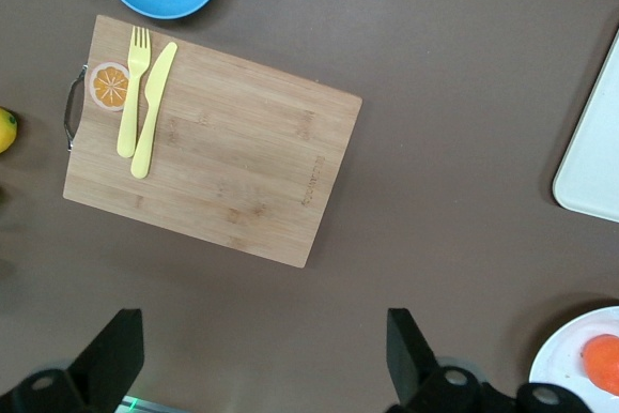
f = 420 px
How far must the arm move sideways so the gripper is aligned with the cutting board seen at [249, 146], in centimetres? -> Left: 4.3 centimetres.
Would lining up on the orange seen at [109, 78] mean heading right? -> No.
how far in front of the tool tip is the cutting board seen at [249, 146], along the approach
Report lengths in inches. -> About 14.1 inches.
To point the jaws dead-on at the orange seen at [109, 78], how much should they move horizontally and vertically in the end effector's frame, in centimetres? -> Left: 21.0 centimetres, up: 13.1 centimetres.
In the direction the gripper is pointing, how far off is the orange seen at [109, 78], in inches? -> About 13.6 inches.
